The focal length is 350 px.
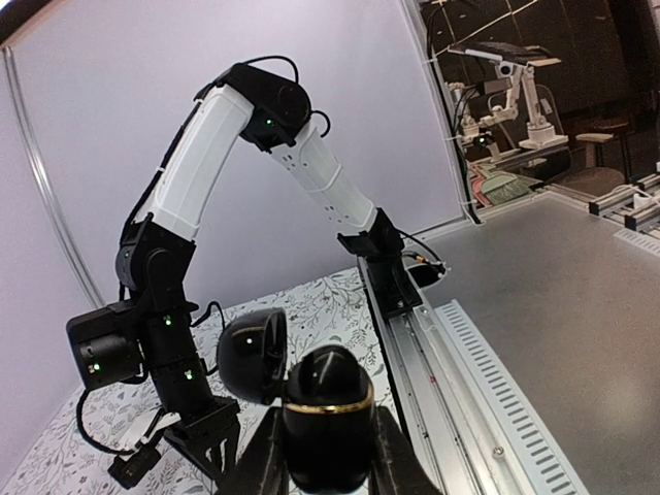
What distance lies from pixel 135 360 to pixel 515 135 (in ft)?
4.571

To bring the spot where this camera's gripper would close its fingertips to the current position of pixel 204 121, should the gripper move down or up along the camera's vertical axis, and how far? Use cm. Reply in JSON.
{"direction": "up", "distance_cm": 18.2}

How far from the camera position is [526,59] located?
55.3 centimetres

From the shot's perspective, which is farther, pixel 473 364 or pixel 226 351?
pixel 473 364

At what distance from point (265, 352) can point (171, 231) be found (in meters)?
0.261

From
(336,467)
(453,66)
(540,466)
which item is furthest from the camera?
(453,66)

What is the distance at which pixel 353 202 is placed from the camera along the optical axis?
0.516 meters

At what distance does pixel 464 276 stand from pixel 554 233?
8.56 inches

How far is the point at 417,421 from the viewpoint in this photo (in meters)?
0.334

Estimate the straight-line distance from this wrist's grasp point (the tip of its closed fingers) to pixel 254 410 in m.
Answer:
0.398

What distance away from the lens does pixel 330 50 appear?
2.272 ft

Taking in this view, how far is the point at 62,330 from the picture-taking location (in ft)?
2.263

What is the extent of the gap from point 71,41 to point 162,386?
0.901m

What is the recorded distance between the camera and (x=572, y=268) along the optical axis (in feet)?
1.513

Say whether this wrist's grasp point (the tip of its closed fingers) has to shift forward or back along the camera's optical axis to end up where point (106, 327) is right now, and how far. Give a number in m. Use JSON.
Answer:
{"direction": "forward", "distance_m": 0.170}

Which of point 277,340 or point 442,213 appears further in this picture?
point 442,213

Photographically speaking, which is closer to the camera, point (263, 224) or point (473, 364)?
point (473, 364)

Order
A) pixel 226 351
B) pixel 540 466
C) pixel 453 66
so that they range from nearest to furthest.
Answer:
pixel 226 351
pixel 540 466
pixel 453 66

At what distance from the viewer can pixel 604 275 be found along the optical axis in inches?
16.02

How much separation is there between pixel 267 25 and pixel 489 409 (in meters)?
0.804

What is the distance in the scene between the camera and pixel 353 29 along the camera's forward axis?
2.224ft

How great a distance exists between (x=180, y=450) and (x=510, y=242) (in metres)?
0.632

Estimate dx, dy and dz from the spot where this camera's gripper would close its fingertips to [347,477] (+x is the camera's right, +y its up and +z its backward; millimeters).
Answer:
(4, -3, 24)

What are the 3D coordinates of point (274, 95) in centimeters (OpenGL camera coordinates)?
(-6.2, 17.5, -39.0)

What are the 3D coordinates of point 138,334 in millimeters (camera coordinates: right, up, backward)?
(-177, -86, -291)

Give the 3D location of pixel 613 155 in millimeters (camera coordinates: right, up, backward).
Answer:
(1937, 593, -1786)

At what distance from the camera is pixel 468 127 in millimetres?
1118
